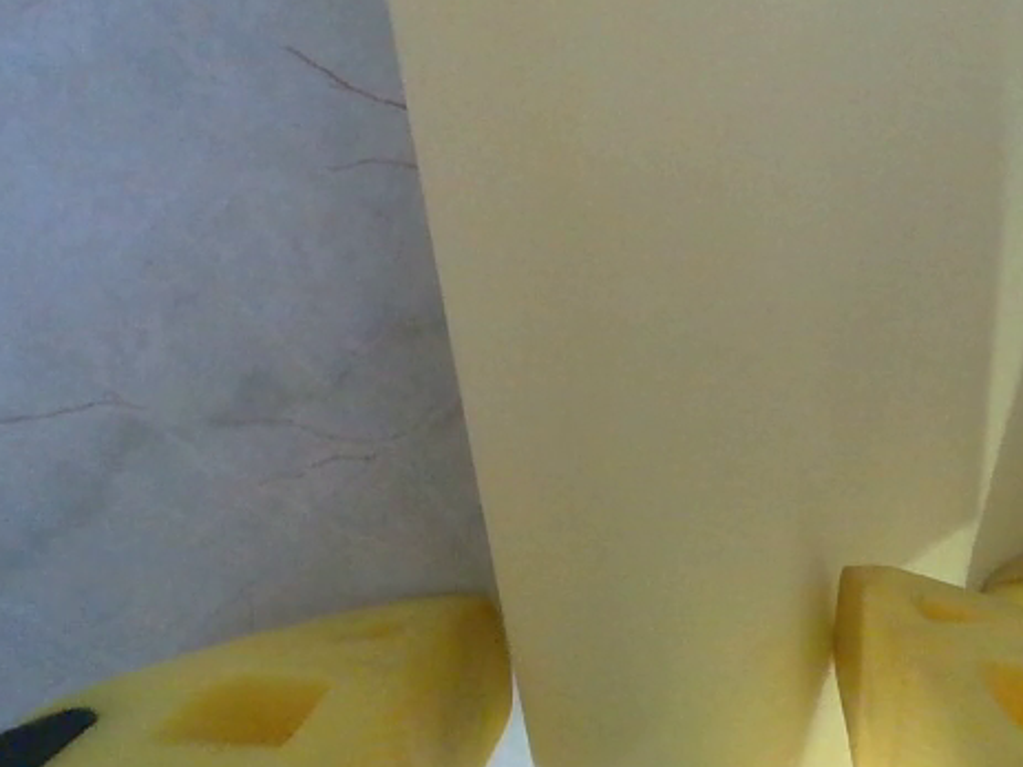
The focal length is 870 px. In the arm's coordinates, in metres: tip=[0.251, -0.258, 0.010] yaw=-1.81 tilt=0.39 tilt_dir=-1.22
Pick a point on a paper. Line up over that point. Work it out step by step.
Paper: pixel (787, 195)
Spot straight below the gripper: (648, 614)
Offset right in the picture ≈ 0.013 m
Offset up in the picture ≈ 0.045 m
Picture right, in the arm's axes = (cos(yaw), sin(yaw)) = (cos(-1.81), sin(-1.81)) = (-0.237, -0.972)
Picture up, in the arm's axes = (-sin(yaw), cos(yaw)) = (0.972, -0.237)
Move = offset right · picture right + offset up · picture up = 0.013 · (-0.237, -0.972) + 0.045 · (0.972, -0.237) = (0.041, -0.023) m
Target = tip + move = (0.251, -0.258) + (0.041, -0.023) = (0.292, -0.281) m
Distance to move = √(0.041² + (-0.023)²) = 0.047 m
Lined up before moving (within 0.02 m)? 0.047 ≥ 0.02, so no
